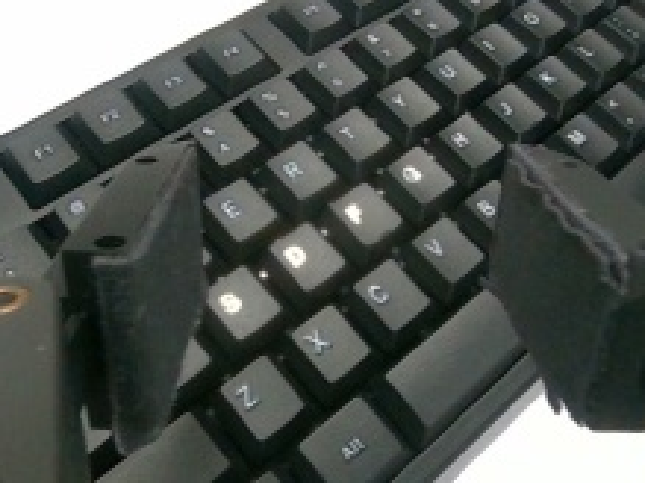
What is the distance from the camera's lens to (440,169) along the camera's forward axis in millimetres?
163

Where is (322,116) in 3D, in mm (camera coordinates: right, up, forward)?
(0, 33, 171)

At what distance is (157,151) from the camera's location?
107 mm

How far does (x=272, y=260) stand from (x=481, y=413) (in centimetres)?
5.8

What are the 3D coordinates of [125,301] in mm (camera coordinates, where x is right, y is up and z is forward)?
(-24, -8, 79)

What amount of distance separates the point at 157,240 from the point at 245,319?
0.054 metres

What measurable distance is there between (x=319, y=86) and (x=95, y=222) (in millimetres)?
101

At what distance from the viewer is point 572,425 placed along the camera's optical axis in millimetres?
155

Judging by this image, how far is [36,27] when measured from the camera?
200mm

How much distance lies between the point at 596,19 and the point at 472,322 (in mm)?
118

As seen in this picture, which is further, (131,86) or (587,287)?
(131,86)

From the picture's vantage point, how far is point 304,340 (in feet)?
0.452

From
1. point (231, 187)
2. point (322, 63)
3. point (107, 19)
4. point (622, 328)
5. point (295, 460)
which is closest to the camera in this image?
point (622, 328)

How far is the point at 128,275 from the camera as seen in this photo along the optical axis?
0.078m

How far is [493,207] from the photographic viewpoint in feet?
0.526

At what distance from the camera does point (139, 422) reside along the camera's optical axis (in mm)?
85

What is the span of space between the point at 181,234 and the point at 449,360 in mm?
71

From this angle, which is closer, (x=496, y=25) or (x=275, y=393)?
(x=275, y=393)

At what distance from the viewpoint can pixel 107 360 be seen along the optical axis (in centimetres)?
8.1

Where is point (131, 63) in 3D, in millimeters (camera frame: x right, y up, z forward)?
(-59, 55, 196)

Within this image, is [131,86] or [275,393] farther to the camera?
[131,86]

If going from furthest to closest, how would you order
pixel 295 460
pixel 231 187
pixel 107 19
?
pixel 107 19 → pixel 231 187 → pixel 295 460

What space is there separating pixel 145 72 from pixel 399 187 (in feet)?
0.244
